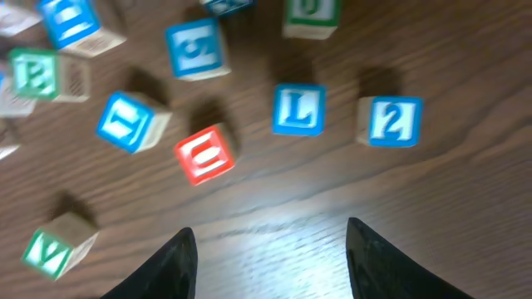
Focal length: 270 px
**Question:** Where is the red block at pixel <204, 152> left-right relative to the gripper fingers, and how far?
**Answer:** Left by 0.038m.

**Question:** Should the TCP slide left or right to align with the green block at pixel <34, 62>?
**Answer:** Left.

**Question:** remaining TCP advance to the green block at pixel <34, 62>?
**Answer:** Roughly 0.104m.

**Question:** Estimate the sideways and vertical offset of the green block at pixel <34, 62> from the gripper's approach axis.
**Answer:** Left by 0.146m, then up by 0.050m.

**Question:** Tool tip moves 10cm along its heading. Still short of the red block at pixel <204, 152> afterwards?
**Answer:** No.

